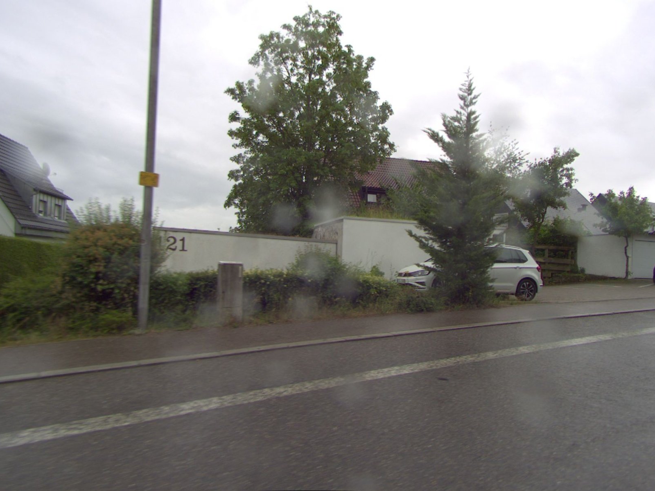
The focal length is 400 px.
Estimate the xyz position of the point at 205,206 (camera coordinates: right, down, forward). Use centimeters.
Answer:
(-376, -117, 1226)

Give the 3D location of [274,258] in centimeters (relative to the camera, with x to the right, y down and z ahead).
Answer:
(-172, 40, 1286)

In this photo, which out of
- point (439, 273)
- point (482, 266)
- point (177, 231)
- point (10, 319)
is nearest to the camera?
point (10, 319)

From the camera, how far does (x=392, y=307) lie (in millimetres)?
8784

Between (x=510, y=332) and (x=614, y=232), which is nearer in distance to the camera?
(x=510, y=332)

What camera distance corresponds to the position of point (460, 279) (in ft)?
31.2

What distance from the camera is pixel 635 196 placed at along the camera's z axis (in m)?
21.7

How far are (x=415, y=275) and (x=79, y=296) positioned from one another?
8125 mm

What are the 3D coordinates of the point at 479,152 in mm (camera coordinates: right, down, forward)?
(3804, -2227, 10290)

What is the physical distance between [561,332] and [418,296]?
2.72 metres

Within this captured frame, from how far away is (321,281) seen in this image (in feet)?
27.0

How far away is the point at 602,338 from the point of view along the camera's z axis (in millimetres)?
7005

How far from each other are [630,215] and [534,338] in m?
18.0

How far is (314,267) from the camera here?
26.7 feet

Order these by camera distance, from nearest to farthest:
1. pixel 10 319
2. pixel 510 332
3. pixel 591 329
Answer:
pixel 10 319, pixel 510 332, pixel 591 329

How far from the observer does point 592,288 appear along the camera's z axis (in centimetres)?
1612

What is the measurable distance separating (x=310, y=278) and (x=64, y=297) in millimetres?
4233

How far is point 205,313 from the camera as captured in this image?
6.95 metres

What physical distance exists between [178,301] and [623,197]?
22.8m

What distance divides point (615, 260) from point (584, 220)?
103 inches

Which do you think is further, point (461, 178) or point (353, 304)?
point (461, 178)

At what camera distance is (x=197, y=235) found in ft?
40.0
